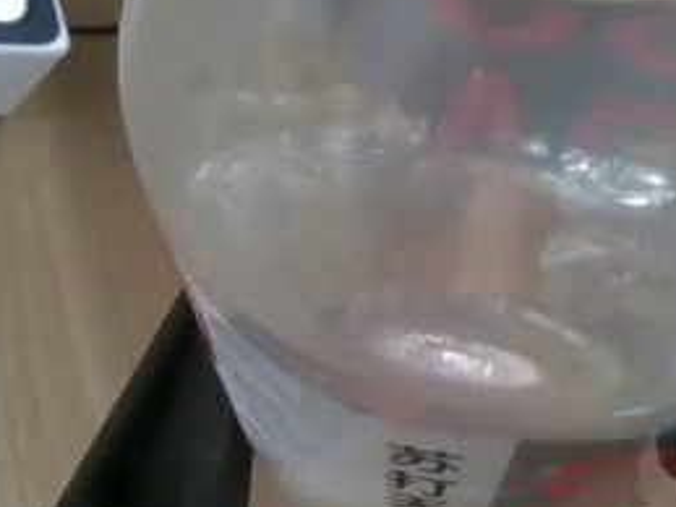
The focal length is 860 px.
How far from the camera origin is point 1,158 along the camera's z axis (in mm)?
416

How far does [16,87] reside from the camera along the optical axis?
0.390 m

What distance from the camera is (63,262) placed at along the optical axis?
1.384 feet

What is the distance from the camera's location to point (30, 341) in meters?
0.396

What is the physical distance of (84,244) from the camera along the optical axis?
1.423 ft
